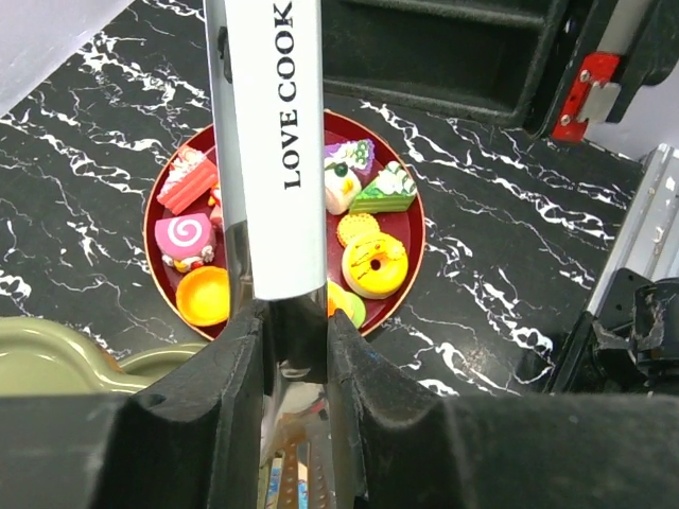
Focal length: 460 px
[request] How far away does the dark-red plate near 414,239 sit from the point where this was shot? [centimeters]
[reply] about 51.3 centimeters
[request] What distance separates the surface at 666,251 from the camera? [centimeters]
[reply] about 55.2 centimeters
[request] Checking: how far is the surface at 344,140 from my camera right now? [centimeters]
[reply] about 56.1 centimeters
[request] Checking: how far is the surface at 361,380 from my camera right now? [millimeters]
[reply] about 87 millimeters
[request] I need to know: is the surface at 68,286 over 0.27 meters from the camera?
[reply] yes
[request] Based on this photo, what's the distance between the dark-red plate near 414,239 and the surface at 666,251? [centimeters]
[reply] about 29.7 centimeters
